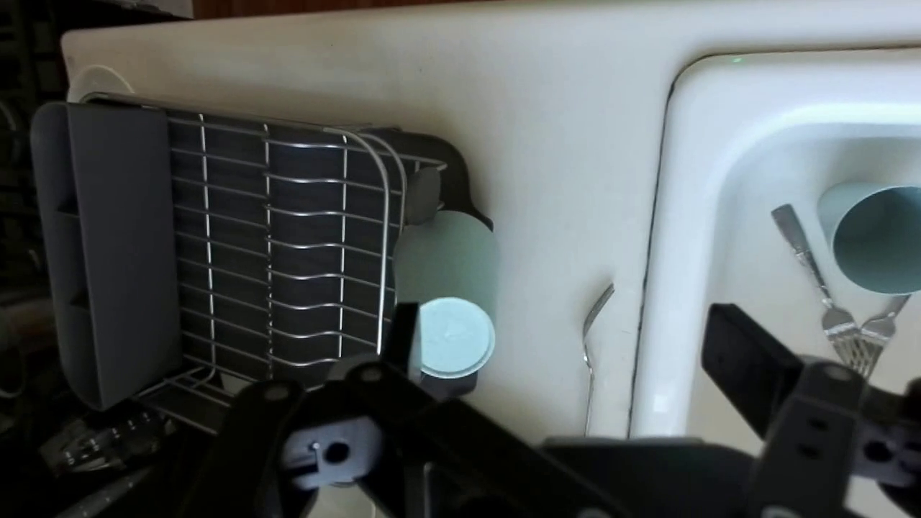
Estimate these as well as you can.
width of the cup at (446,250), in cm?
around 6.3 cm
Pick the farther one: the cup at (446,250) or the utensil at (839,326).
the utensil
